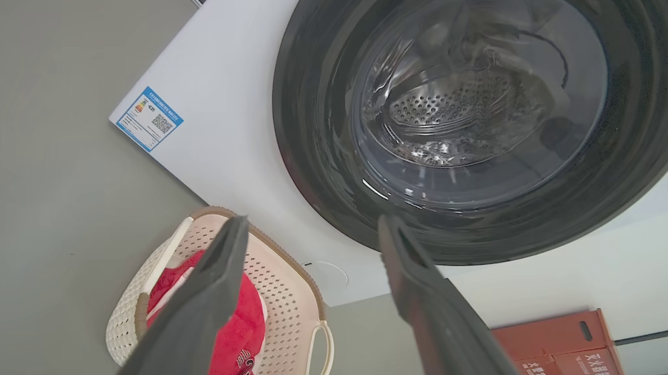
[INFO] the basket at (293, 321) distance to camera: 58.2 cm
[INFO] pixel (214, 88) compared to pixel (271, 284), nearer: pixel (214, 88)
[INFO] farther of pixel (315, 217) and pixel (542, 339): pixel (542, 339)
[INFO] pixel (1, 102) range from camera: 43.6 cm
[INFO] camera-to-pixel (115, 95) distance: 60.1 cm
